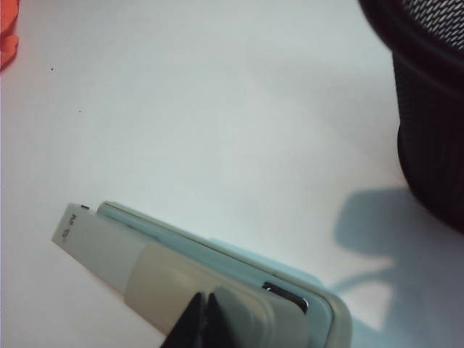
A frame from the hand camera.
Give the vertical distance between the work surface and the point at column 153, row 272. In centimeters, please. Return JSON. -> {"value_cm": 5.0}
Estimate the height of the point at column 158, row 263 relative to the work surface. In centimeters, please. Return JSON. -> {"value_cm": 5.0}
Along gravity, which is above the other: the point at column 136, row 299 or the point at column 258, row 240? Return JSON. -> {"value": "point at column 136, row 299"}
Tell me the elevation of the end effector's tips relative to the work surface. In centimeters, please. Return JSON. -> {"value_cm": 6.0}
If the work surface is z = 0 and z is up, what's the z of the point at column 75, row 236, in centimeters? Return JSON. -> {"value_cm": 3.5}
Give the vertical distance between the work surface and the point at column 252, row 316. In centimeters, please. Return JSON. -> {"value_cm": 5.1}
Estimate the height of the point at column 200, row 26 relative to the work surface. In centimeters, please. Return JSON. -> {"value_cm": 0.0}
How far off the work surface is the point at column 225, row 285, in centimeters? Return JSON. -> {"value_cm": 5.1}
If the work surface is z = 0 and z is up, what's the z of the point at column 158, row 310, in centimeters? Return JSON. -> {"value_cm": 5.0}
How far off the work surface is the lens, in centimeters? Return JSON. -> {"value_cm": 14.6}
